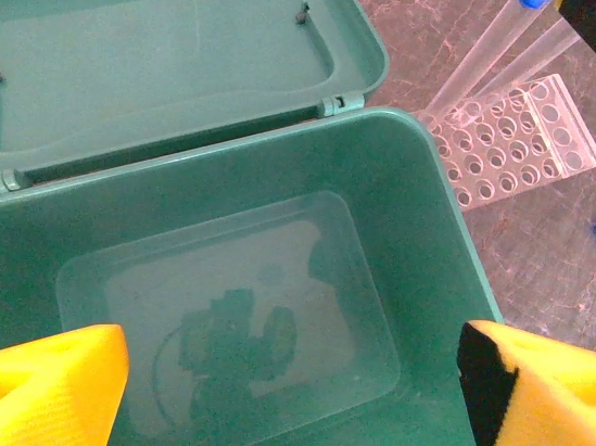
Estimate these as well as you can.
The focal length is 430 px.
Does the part of the rack at pixel [507, 142] fall inside the left half of the frame?
Answer: No
If the wrist turned the camera away from the tilted blue-capped tube at pixel [518, 12], would it be turning right or left?
Answer: Left
